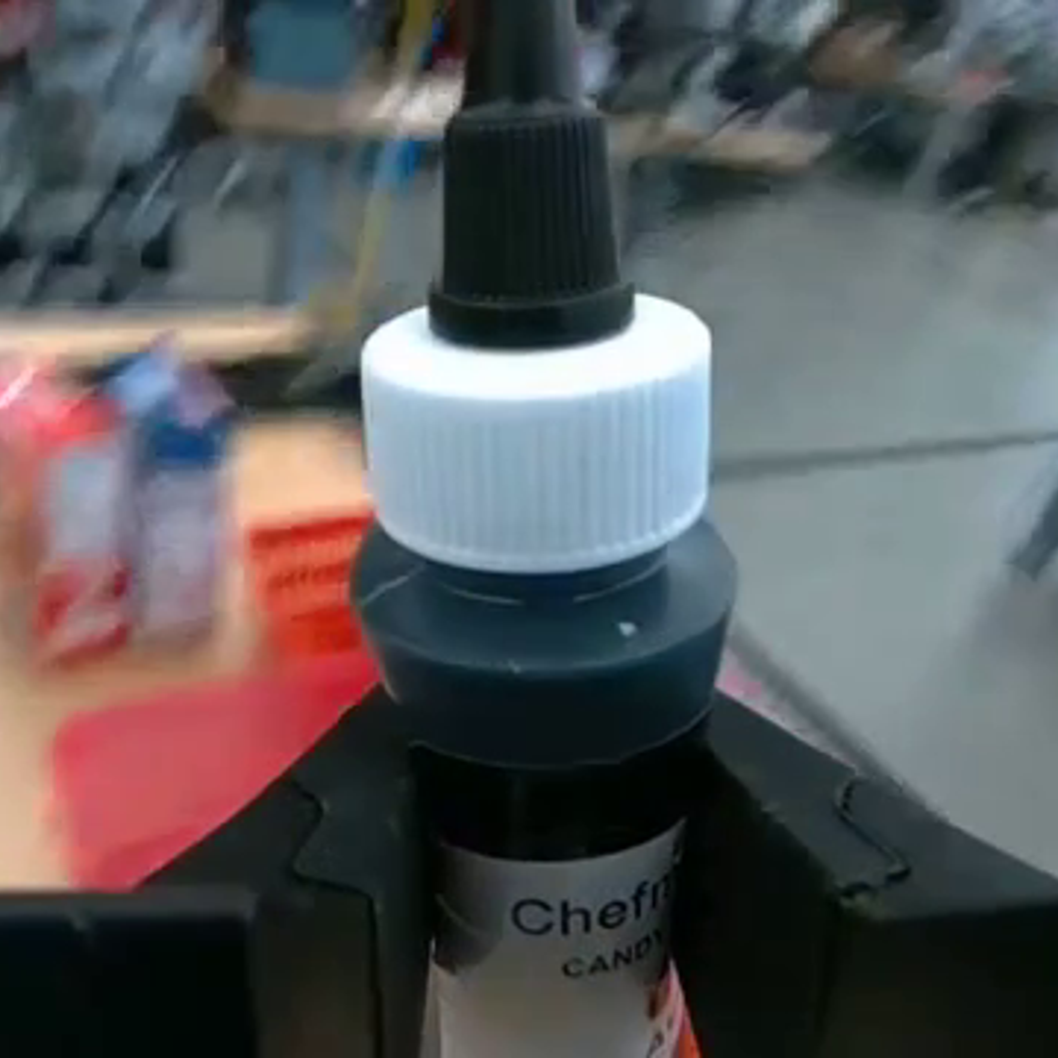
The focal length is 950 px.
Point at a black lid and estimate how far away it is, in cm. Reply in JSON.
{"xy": [533, 292], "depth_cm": 7.0}
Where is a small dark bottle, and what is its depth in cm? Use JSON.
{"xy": [545, 562], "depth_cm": 7.1}
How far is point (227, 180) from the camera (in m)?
3.896
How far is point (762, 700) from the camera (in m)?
1.833
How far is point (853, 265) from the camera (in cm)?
474.9
